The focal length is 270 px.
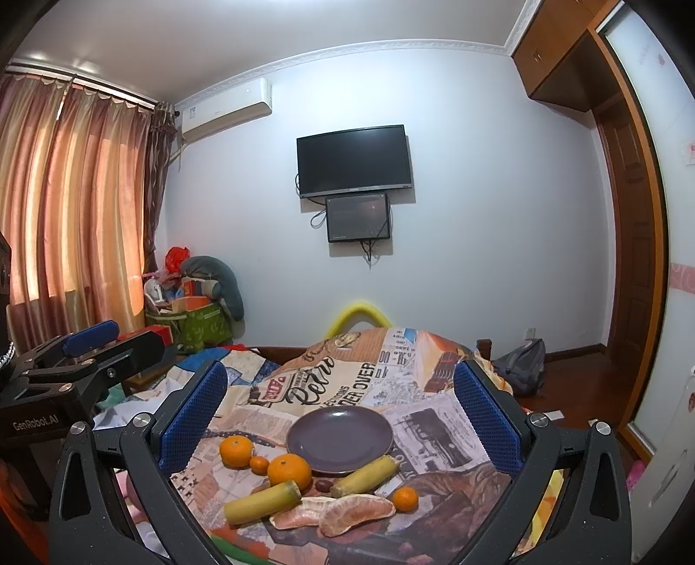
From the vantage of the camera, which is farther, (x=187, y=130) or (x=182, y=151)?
(x=182, y=151)

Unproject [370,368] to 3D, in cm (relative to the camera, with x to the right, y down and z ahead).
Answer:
(9.3, 23.8, 77.8)

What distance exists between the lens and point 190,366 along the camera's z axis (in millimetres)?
1040

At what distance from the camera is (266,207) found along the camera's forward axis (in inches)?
70.91

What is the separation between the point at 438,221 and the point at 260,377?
4.473 ft

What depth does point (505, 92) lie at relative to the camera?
130.2cm

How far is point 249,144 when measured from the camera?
1757 millimetres

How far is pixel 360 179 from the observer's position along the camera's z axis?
5.173ft

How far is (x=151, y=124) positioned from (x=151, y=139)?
185mm

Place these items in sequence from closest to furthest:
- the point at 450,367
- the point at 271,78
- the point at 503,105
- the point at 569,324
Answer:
the point at 450,367, the point at 503,105, the point at 569,324, the point at 271,78

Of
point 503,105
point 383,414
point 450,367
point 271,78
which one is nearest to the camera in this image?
point 383,414

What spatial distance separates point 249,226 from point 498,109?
6.641 ft

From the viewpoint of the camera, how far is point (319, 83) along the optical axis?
1.57m

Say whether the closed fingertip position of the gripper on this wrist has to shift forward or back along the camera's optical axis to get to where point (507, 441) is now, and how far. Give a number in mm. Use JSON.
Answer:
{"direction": "back", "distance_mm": 65}

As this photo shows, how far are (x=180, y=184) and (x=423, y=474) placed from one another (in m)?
2.52

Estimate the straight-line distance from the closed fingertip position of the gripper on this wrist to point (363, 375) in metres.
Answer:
0.66

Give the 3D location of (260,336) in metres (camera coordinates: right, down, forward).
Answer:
(-0.601, 0.361, 1.960)

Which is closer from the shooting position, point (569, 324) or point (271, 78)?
point (569, 324)

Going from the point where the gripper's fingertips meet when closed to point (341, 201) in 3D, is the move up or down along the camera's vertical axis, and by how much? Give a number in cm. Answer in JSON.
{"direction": "up", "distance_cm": 58.1}

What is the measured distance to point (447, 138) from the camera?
1481 millimetres

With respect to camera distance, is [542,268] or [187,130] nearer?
[542,268]

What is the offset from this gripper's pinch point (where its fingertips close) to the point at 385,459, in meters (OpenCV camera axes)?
(0.068, 0.223, 0.217)

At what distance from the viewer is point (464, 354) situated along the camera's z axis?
31.17 inches

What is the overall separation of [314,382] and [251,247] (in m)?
1.40

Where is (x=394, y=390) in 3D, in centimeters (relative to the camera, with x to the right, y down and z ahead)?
(13.8, 25.8, 63.6)

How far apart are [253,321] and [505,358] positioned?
5.817ft

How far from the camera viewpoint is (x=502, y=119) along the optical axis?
1359mm
